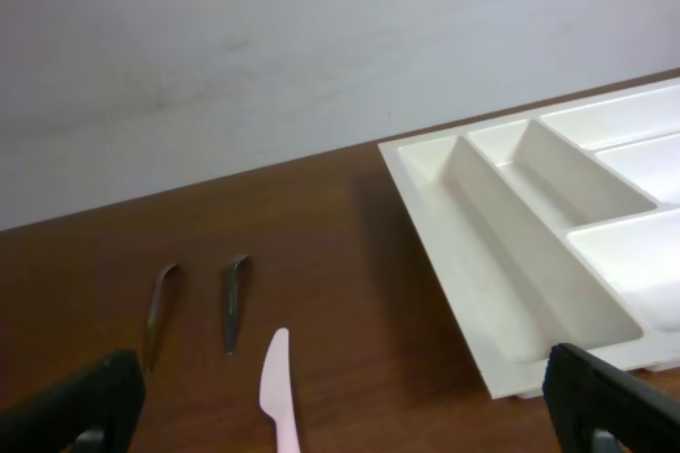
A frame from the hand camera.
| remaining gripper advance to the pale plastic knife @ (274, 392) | 13.8 centimeters |
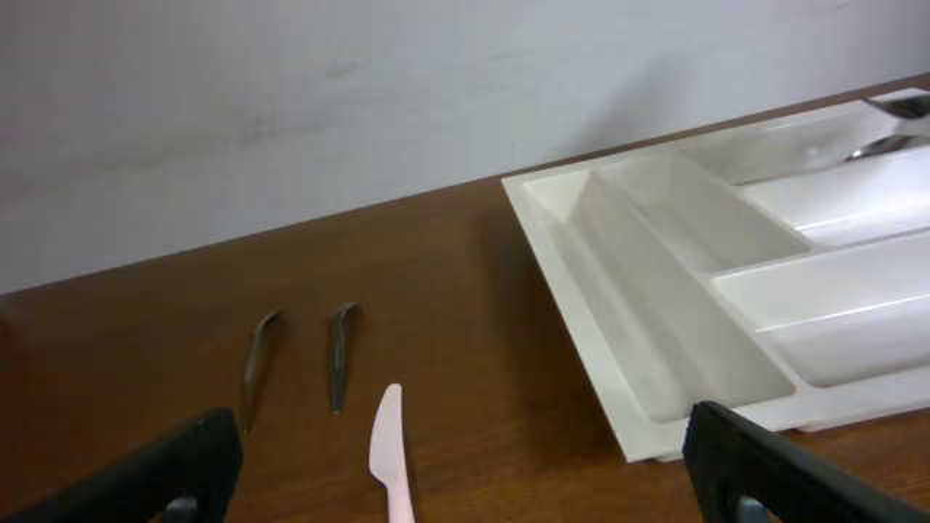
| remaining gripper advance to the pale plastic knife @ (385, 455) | 13.7 centimeters |
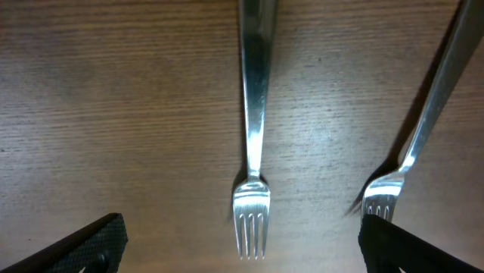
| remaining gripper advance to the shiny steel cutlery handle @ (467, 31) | 5.3 centimeters |
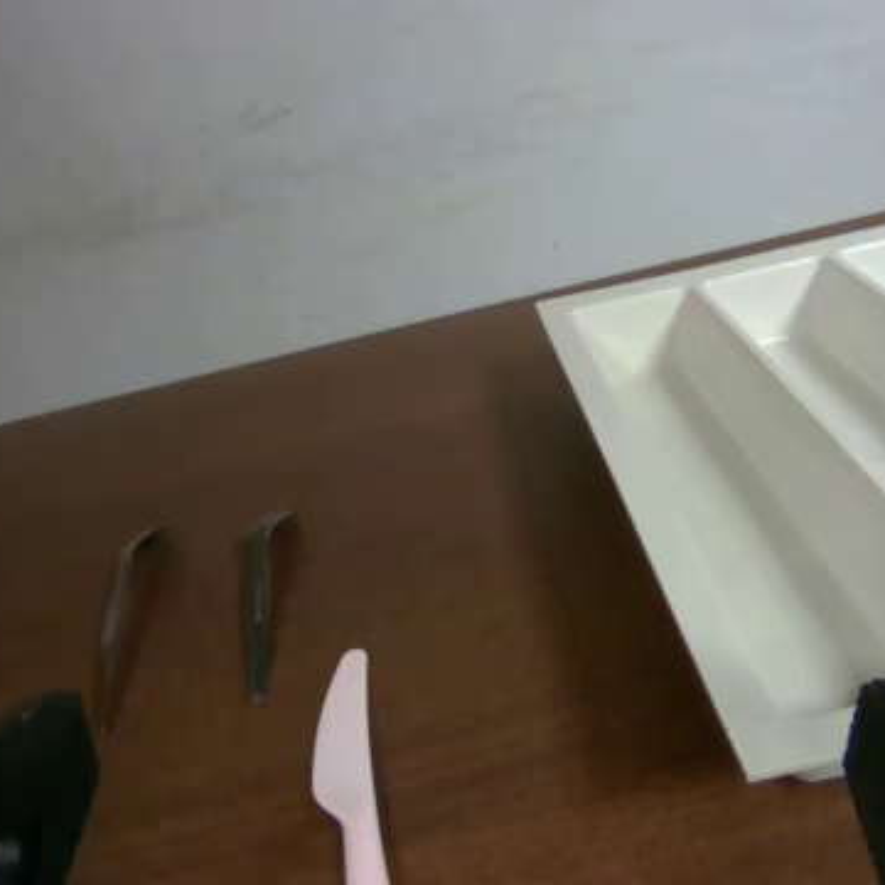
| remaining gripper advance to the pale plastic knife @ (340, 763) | 14.0 centimeters |
